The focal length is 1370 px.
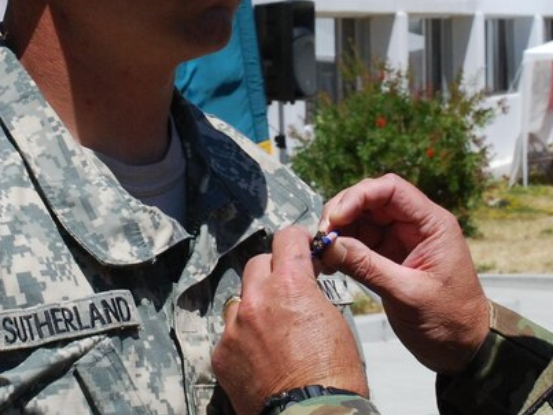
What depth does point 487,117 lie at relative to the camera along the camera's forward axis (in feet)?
53.6

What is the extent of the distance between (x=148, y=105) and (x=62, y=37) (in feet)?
0.61

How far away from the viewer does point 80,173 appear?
2.09 m

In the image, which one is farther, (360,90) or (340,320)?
(360,90)

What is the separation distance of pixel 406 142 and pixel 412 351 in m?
12.8

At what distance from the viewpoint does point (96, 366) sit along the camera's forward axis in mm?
1932

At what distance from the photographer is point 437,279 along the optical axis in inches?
88.2

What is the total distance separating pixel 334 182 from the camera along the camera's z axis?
14953mm

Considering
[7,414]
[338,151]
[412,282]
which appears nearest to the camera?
[7,414]

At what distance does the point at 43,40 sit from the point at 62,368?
23.4 inches

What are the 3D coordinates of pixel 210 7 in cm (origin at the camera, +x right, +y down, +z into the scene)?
(-11, -32, 220)

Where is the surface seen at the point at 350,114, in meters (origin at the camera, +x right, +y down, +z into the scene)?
(0.82, -1.02, 15.17)

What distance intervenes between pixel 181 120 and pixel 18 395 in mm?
727

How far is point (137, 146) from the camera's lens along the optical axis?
2297 mm

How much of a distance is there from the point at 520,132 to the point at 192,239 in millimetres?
18990

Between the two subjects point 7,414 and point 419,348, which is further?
point 419,348

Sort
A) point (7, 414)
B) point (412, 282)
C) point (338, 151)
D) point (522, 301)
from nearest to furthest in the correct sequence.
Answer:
point (7, 414), point (412, 282), point (522, 301), point (338, 151)

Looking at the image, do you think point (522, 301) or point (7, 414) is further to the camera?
point (522, 301)

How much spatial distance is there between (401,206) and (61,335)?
63 cm

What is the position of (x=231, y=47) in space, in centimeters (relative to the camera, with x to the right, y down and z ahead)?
(-19, -69, 587)

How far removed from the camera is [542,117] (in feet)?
73.6

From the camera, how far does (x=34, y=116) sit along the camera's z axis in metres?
2.12

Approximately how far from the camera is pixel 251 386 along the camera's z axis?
6.09ft
